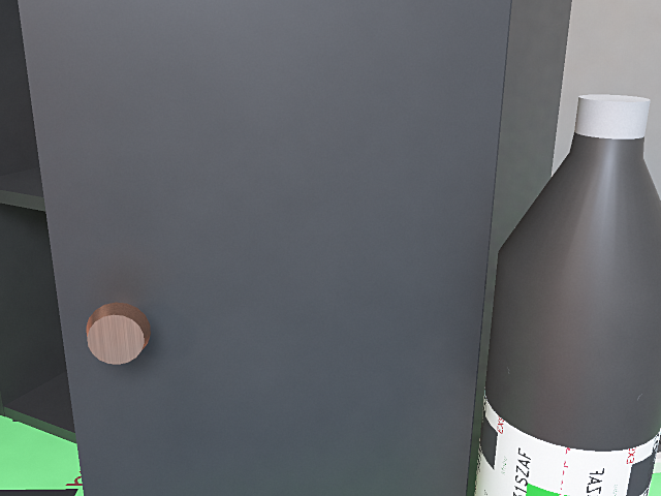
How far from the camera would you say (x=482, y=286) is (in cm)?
34.4

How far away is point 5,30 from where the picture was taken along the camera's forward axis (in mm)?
546

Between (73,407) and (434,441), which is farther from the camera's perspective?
(434,441)

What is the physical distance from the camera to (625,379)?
298 mm

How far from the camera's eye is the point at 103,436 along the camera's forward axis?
0.337 m

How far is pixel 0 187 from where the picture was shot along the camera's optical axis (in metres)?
0.525

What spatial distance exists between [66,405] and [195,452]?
1.010ft

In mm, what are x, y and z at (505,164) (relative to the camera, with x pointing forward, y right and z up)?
(354, 93, 44)

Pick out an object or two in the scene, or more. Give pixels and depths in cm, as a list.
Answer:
- bottle (585, 321): 29.1 cm

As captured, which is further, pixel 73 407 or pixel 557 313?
pixel 73 407

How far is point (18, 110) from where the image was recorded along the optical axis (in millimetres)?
568

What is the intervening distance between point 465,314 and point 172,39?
19.5 cm

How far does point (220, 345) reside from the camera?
0.331 m

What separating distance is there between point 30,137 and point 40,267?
0.118 meters

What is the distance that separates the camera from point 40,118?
0.932 ft

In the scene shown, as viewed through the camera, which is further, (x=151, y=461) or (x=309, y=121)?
(x=151, y=461)

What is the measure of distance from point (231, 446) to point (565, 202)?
0.681ft

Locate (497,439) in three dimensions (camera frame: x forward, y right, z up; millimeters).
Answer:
(340, 85, -98)
